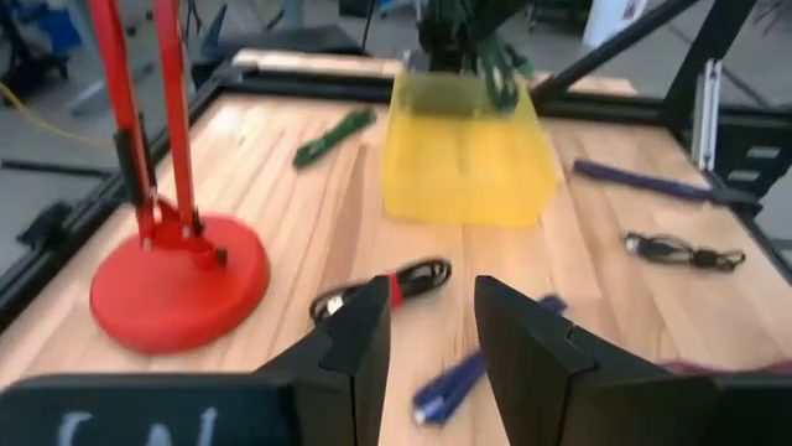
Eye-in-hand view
Relative to my fingertips, how far to the side is the yellow tray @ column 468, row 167, in inches? right: 3.1 inches
Report the distance the yellow tray lies ahead of the fingertips along the gripper's heading. [inches] 17.0 inches
